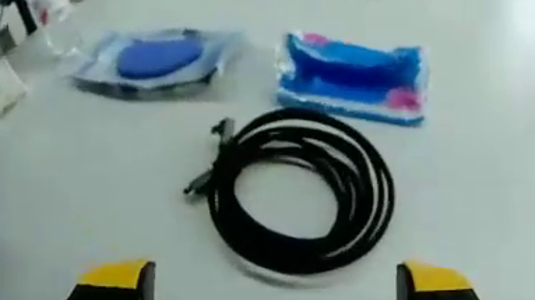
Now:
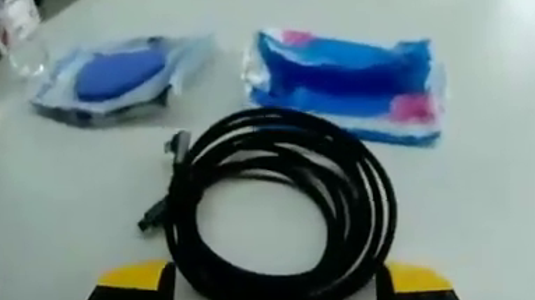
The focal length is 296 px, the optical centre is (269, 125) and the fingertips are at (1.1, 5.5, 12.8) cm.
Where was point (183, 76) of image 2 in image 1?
[224, 63]
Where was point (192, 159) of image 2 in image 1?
[235, 142]
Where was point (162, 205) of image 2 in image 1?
[206, 178]
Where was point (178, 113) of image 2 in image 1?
[218, 91]
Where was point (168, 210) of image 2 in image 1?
[211, 181]
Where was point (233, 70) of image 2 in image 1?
[268, 60]
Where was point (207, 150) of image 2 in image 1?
[248, 135]
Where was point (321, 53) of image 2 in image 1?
[337, 53]
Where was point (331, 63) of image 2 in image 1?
[344, 61]
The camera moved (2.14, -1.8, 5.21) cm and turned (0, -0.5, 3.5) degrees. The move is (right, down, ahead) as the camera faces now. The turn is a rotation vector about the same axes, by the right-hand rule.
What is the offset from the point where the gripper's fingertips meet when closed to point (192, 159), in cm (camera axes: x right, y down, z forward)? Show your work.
Same point in image 1: (235, 142)
Lens distortion: small
Without the rotation = (235, 142) rotated by (0, 0.5, -3.5) degrees = (239, 144)
Shift in x = 239 − 192 = 47 px
Pixels from centre = 239 − 269 = -30 px
Depth = (focal length × move right − pixels from centre × move ahead) ÷ shift = (296 × 2.14 − (-30) × 5.21) ÷ 47 = (633.44 − (-156.3)) ÷ 47 = 789.74 ÷ 47 = 16.8 cm
Right of the camera = (x − centre x) × depth ÷ focal length = (192 − 269) × 16.8 ÷ 296 = -4.4 cm
Down from the camera = (y − centre y) × depth ÷ focal length = (159 − 125) × 16.8 ÷ 296 = 1.9 cm
Offset = (right, down, depth) − fingertips = (-4.4, 1.9, 16.8) − (1.1, 5.5, 12.8) = (-5.5, -3.6, 4.0) cm
Would closing now pinch that exact spot? no
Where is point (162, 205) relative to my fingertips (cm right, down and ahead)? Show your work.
Same point in image 1: (206, 178)
Lens distortion: too large to triangulate
Depth by eye ≈ 14.9 cm
Right of the camera ≈ -5.8 cm
Down from the camera ≈ 4.4 cm
Offset = (right, down, depth) − fingertips = (-5.8, 4.4, 14.9) − (1.1, 5.5, 12.8) = (-6.9, -1.1, 2.1) cm
Would closing now pinch that exact spot? no
